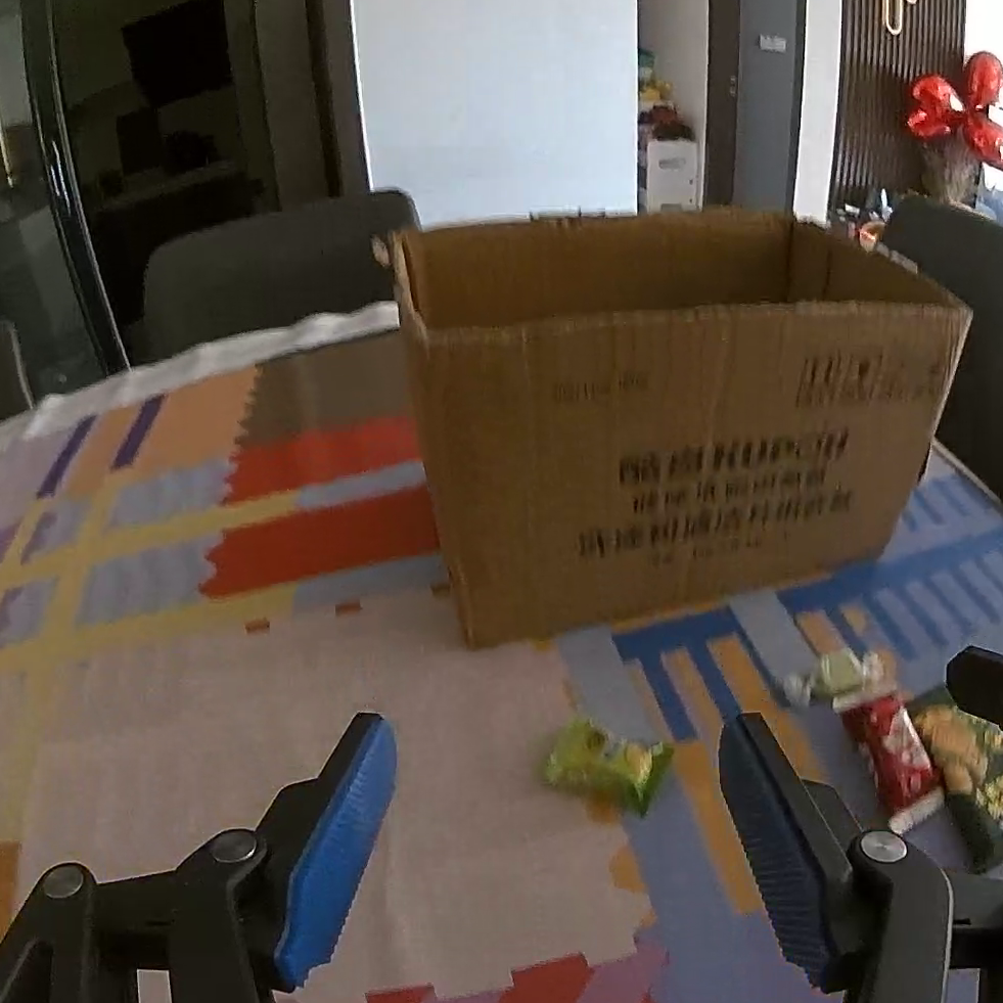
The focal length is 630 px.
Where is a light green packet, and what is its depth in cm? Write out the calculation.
Position in the image: (604, 762)
Endpoints: (551, 749), (661, 781)
Size in the image = √((661 − 551)² + (781 − 749)²) = 115 px
Real size ≈ 4.4 cm
Distance = focal length × real size / size in the image = 630 × 4.4 / 115 = 24.1 cm
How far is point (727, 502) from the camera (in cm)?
25.3
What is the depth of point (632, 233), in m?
0.300
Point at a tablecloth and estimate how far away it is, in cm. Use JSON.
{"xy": [176, 718], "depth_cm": 25.5}
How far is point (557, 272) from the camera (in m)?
0.308
